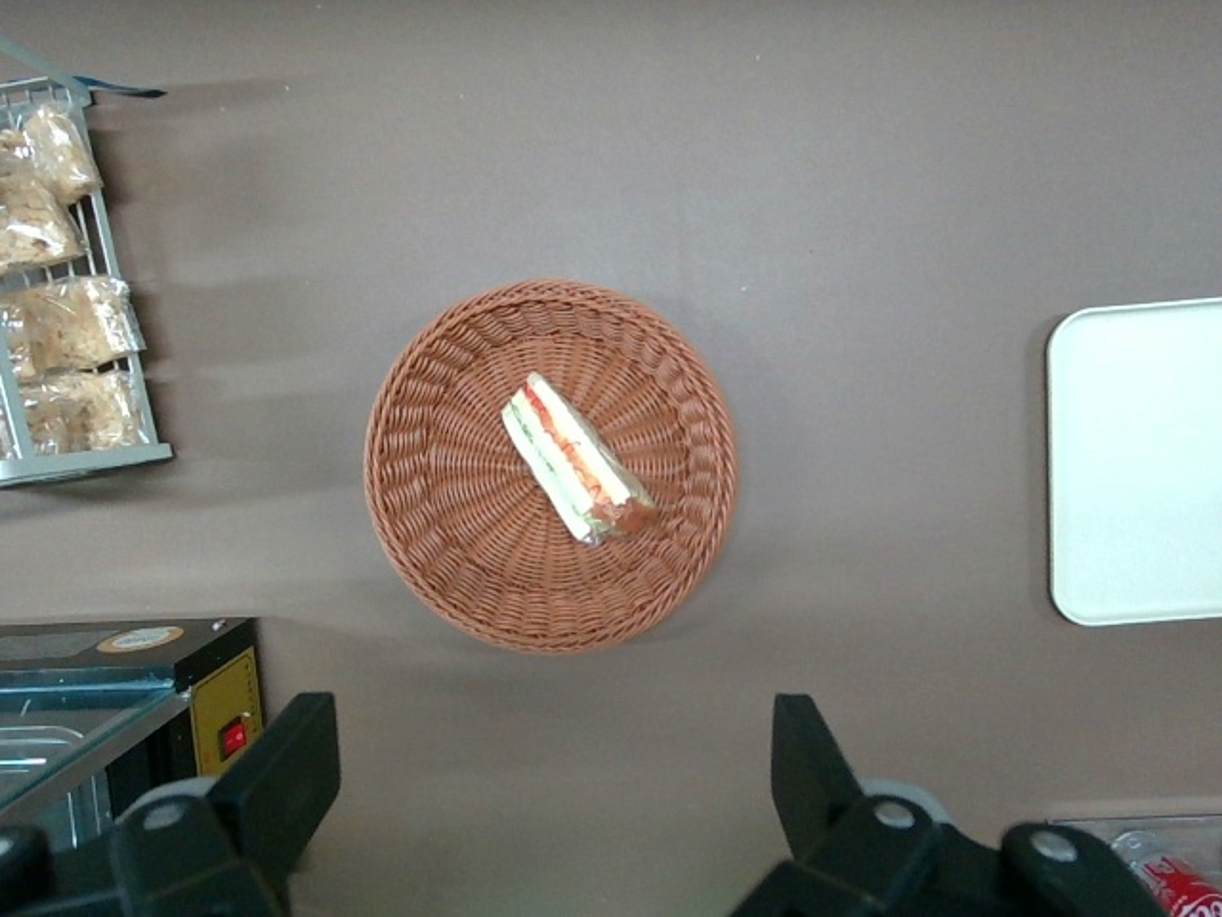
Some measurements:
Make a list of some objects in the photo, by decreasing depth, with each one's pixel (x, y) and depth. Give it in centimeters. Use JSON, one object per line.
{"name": "round wicker basket", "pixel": [457, 512], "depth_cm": 62.7}
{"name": "white tray", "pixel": [1135, 392], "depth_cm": 60.5}
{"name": "gray plastic crate", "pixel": [46, 83], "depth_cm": 60.1}
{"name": "plastic-wrapped bread", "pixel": [98, 409], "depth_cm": 59.3}
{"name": "plastic-wrapped bread", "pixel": [88, 321], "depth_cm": 58.4}
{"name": "plastic-wrapped bread", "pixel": [62, 159], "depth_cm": 58.1}
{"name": "plastic-wrapped bread", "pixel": [594, 495], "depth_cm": 52.1}

